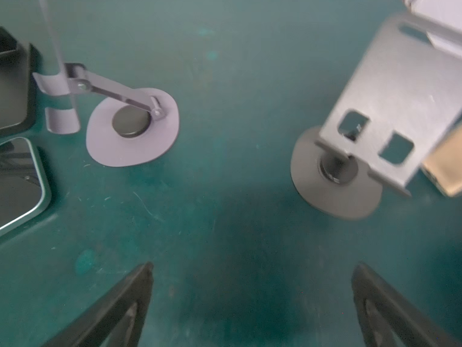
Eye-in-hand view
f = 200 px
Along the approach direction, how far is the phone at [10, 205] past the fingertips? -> Approximately 2.5 in.
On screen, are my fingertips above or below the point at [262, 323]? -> The fingertips appear above the point at [262, 323] in the photo.
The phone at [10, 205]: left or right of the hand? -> It's left for the phone at [10, 205].
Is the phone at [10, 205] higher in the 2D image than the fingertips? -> Yes.
